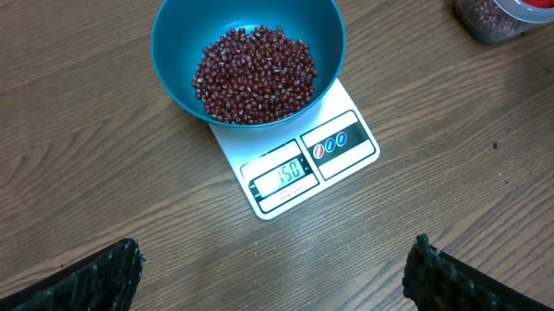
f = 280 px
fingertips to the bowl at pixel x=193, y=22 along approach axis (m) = 0.24
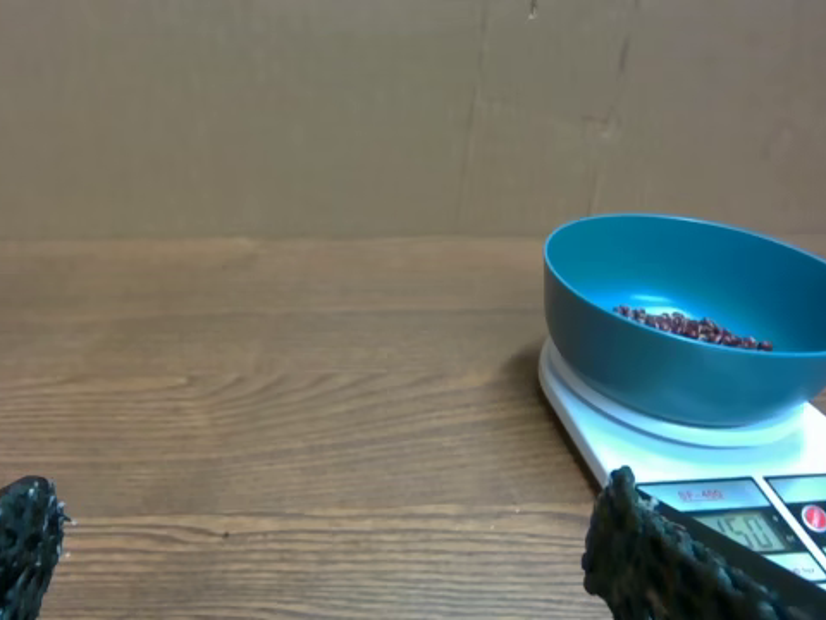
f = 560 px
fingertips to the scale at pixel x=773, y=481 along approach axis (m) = 0.15
